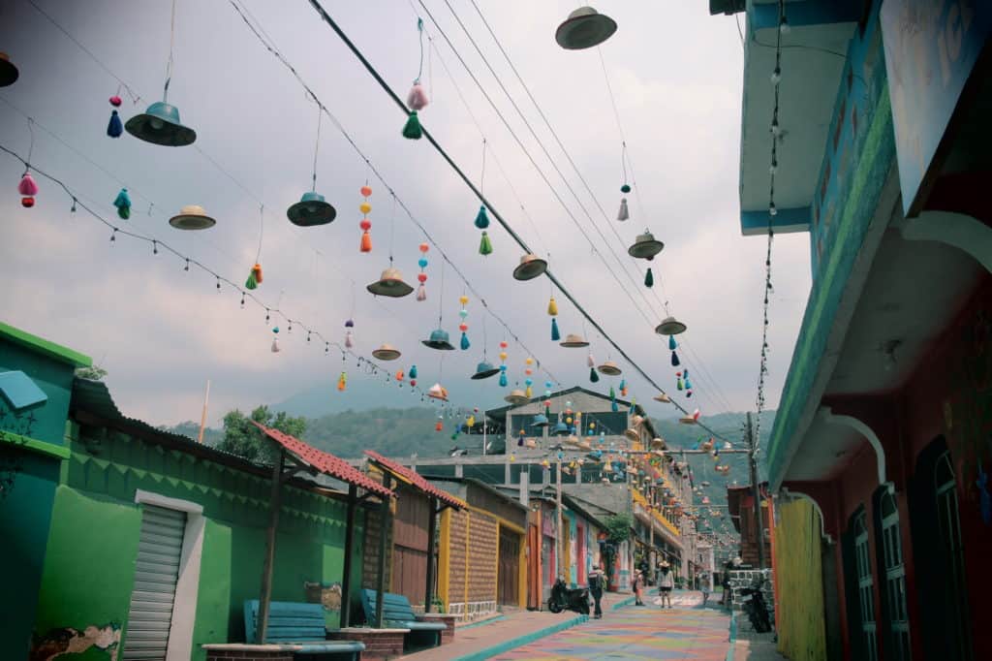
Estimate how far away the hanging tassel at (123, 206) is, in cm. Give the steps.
Edges: (120, 189), (128, 219)
True span ≈ 32.2 cm
Span in the image = √((128 − 120)² + (219 − 189)²) = 31 px
Focal length ≈ 830 px
Distance = focal length × true span / span in the image = 830 × 32.2 / 31 = 862.1 cm
